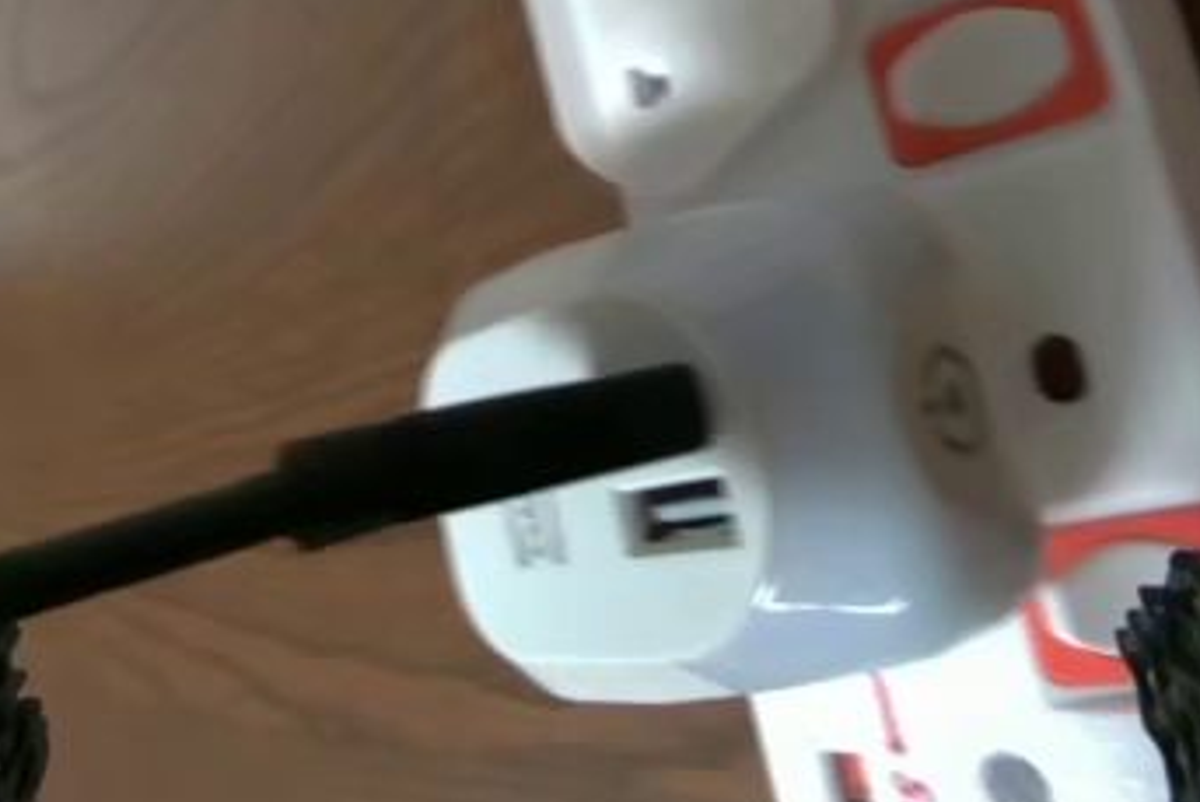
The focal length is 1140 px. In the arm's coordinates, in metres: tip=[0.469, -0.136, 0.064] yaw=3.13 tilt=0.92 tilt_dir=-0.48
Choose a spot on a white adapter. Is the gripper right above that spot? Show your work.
White adapter: pixel (785, 558)
Spot straight below the gripper: (681, 640)
Error right in the image ≈ 0.011 m
Error up in the image ≈ 0.011 m
Image right, in the arm's axes = (cos(yaw), sin(yaw)) = (cos(3.13), sin(3.13)) = (-1.000, 0.012)
Image up, in the arm's axes = (-sin(yaw), cos(yaw)) = (-0.012, -1.000)
Move = error right × image right + error up × image up = 0.011 × (-1.000, 0.012) + 0.011 × (-0.012, -1.000) = (-0.011, -0.011) m
Goal = tip + move = (0.469, -0.136) + (-0.011, -0.011) = (0.458, -0.147) m
Length of the move = √((-0.011)² + (-0.011)²) = 0.016 m
Lined up (within 0.02 m)? 0.016 < 0.02, so yes
